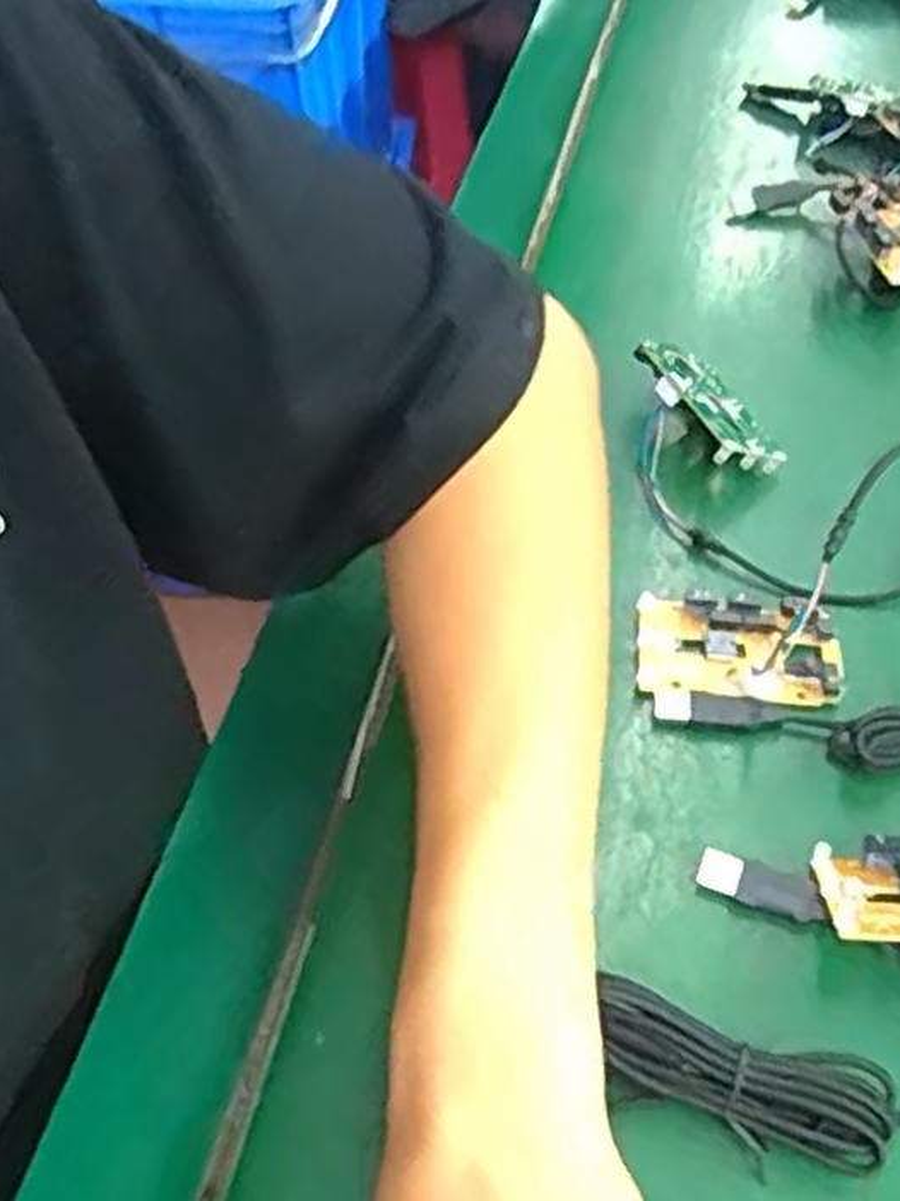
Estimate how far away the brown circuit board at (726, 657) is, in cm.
43.5
